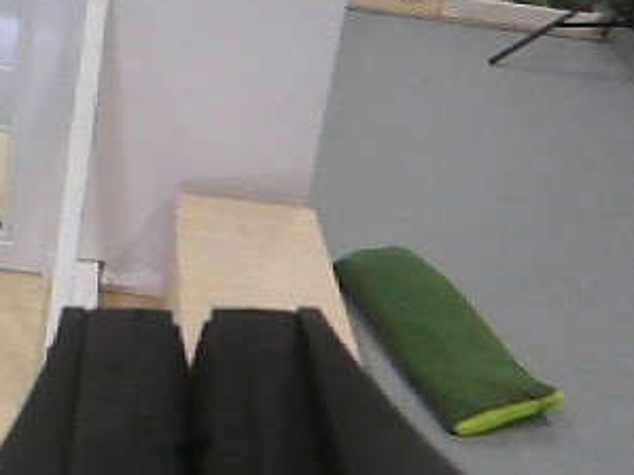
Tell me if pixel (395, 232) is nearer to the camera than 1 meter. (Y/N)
N.
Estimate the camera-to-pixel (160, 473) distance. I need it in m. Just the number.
0.10
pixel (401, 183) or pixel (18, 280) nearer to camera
pixel (18, 280)
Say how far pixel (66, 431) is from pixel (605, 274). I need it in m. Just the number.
2.19
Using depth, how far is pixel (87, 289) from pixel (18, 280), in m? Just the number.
0.14
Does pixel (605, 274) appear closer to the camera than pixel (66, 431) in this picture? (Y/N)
N.
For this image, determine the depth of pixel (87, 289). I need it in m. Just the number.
1.68
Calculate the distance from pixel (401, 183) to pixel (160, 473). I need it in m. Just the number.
2.35
